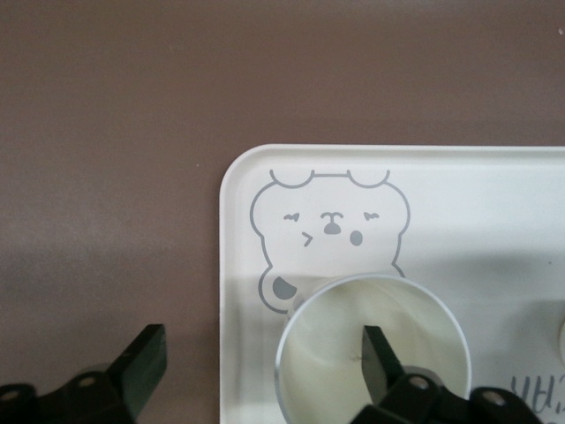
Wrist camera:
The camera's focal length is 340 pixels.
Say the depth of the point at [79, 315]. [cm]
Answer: It's roughly 20.5 cm from the lens.
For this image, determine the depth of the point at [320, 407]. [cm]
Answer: The depth is 19.5 cm.
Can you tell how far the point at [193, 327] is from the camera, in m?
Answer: About 0.209 m.
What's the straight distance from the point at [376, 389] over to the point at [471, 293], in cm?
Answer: Just about 12.9 cm.
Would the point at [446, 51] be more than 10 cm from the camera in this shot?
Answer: Yes
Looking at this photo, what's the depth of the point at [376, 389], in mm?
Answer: Maybe 126 mm.
